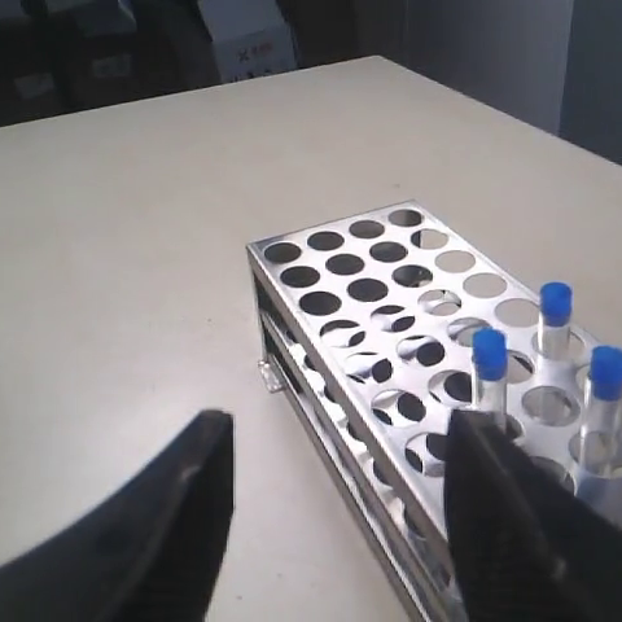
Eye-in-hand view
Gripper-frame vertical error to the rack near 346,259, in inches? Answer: down: 1.4 inches
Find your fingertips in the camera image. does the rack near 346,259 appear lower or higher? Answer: higher
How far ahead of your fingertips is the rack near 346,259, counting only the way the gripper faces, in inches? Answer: about 8.9 inches
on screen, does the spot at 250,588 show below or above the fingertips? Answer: below
